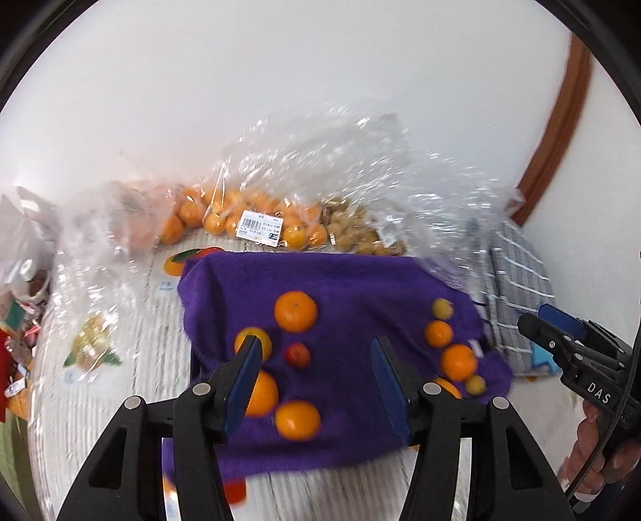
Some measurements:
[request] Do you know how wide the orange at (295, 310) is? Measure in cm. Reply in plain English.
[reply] Side to side, the width of the orange at (295, 310) is about 4.3 cm.
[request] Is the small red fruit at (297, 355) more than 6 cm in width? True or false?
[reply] false
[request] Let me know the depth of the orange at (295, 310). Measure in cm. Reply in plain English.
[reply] The distance from the camera to the orange at (295, 310) is 23.5 cm.
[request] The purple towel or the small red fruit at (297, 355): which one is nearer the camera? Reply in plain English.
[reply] Of the purple towel and the small red fruit at (297, 355), the lower depth value goes to the small red fruit.
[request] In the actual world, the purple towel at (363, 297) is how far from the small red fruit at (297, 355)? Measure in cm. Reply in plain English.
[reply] The straight-line distance between the purple towel at (363, 297) and the small red fruit at (297, 355) is 11.7 cm.
